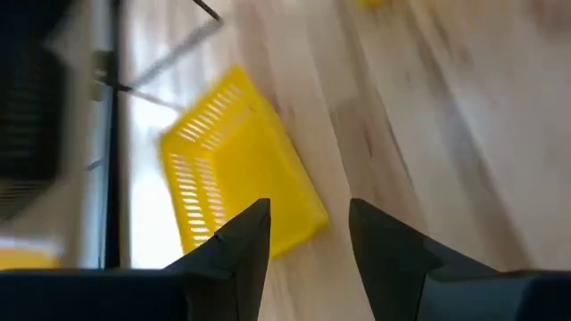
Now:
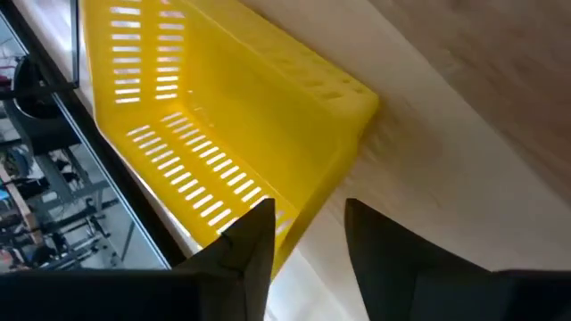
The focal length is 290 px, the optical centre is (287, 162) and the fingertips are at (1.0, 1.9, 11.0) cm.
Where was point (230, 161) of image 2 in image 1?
[222, 208]
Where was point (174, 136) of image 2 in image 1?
[197, 173]
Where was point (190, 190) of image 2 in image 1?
[192, 211]
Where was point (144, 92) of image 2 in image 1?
[199, 138]
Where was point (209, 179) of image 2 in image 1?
[206, 211]
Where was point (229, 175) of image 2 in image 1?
[217, 216]
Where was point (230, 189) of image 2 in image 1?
[218, 223]
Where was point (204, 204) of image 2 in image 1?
[199, 222]
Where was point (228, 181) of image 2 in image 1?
[216, 219]
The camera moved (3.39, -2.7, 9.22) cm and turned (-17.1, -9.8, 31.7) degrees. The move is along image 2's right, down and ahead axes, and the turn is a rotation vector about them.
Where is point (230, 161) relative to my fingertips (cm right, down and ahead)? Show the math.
Match in image 1: (222, 208)
Lens distortion: small
Corrected for the turn = (222, 208) rotated by (17.1, 9.8, -31.7) degrees = (281, 138)
Shift in x = 281 − 230 = 51 px
Pixels from centre = 281 − 287 = -6 px
Depth = (focal length × move right − pixels from centre × move ahead) ÷ shift = (290 × 3.39 − (-6) × 9.22) ÷ 51 = (983.1 − (-55.32)) ÷ 51 = 1038.42 ÷ 51 = 20.4 cm
Right of the camera = (x − centre x) × depth ÷ focal length = (230 − 287) × 20.4 ÷ 290 = -4.0 cm
Down from the camera = (y − centre y) × depth ÷ focal length = (161 − 162) × 20.4 ÷ 290 = -0.1 cm
From the fingertips = (right, down, depth) − fingertips = (-4.0, -0.1, 20.4) − (1.0, 1.9, 11.0) = (-5.0, -2.0, 9.4) cm
Between the fingers? no
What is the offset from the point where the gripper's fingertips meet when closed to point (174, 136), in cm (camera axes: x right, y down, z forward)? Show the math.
Match in image 1: (197, 173)
Lens distortion: small
Corrected for the turn = (197, 173) rotated by (17.1, 9.8, -31.7) degrees = (242, 122)
Shift in x = 242 − 174 = 68 px
Pixels from centre = 242 − 287 = -45 px
Depth = (focal length × move right − pixels from centre × move ahead) ÷ shift = (290 × 3.39 − (-45) × 9.22) ÷ 68 = (983.1 − (-414.9)) ÷ 68 = 1398 ÷ 68 = 20.6 cm
Right of the camera = (x − centre x) × depth ÷ focal length = (174 − 287) × 20.6 ÷ 290 = -8.0 cm
Down from the camera = (y − centre y) × depth ÷ focal length = (136 − 162) × 20.6 ÷ 290 = -1.8 cm
From the fingertips = (right, down, depth) − fingertips = (-8.0, -1.8, 20.6) − (1.0, 1.9, 11.0) = (-9.0, -3.7, 9.6) cm
Between the fingers? no
